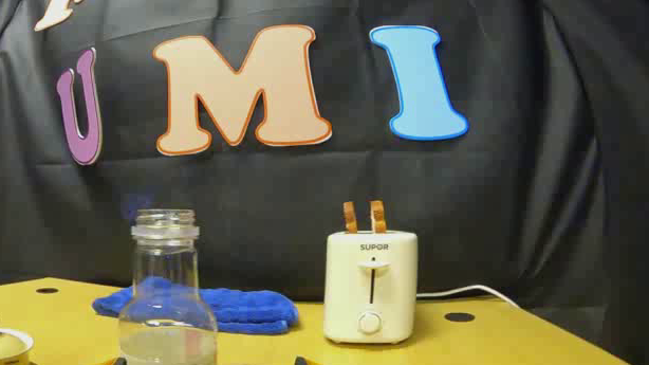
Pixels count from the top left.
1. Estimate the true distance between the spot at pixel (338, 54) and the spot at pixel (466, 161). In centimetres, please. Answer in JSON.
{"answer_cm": 35.1}
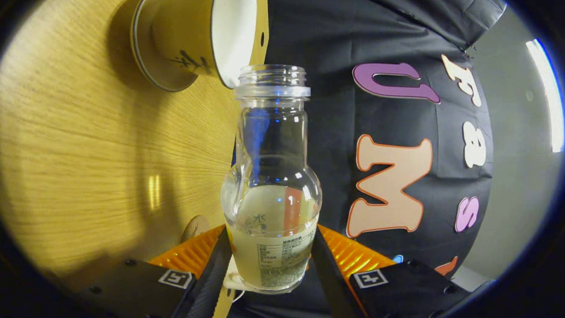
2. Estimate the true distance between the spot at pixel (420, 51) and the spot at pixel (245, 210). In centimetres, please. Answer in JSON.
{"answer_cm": 111.5}
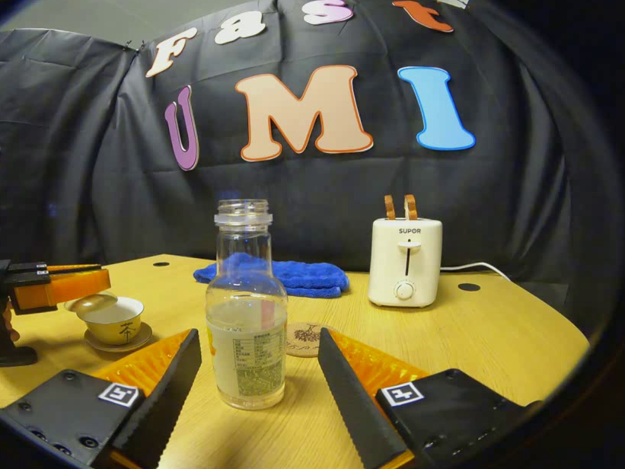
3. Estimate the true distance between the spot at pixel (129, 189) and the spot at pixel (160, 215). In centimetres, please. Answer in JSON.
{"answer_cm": 27.6}
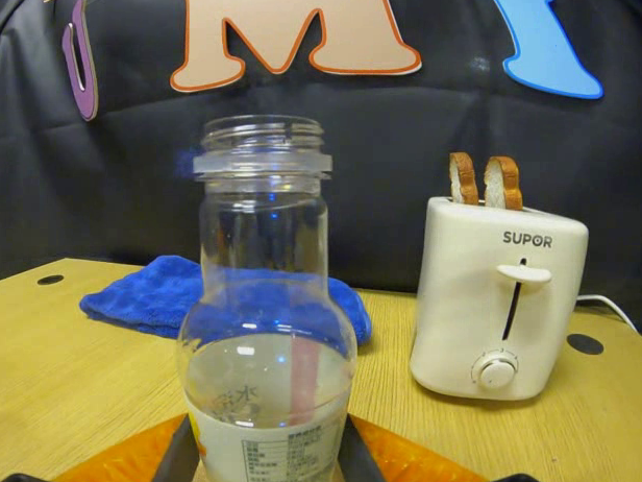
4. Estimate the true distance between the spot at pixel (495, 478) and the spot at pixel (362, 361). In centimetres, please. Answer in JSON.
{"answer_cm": 17.8}
